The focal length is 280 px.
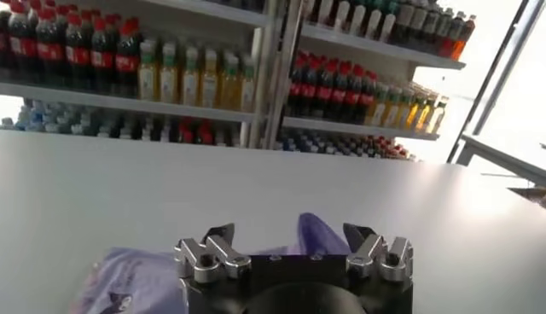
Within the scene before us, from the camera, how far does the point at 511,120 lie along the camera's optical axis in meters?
2.167

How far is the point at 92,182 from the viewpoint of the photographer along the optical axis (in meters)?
0.405

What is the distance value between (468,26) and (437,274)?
1.335 m

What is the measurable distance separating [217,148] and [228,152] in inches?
0.96

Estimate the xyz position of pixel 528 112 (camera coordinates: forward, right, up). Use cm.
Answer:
(208.3, 190.8, 36.8)

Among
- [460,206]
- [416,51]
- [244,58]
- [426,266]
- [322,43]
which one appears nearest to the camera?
[426,266]

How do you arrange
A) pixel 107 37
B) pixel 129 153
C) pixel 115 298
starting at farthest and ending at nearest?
pixel 107 37, pixel 129 153, pixel 115 298

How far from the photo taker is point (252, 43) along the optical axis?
1.320 metres

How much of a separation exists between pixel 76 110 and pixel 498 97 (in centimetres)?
284.4

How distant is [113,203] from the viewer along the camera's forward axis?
375 mm

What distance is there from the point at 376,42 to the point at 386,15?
12.1 centimetres

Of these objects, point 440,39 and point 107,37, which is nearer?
point 107,37

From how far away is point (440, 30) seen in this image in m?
1.234

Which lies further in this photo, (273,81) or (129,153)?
(273,81)

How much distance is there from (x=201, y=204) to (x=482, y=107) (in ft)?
8.374

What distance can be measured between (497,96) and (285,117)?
207.4 cm

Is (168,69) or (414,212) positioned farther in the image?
(168,69)

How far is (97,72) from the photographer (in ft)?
3.042

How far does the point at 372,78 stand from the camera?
1231 mm

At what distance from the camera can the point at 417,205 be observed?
54.9 centimetres

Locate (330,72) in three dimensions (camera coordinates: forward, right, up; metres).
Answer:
(1.162, 0.238, 0.369)

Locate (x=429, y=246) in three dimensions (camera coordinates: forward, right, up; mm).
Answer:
(433, 243, -131)

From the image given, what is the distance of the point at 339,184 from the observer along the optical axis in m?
0.558
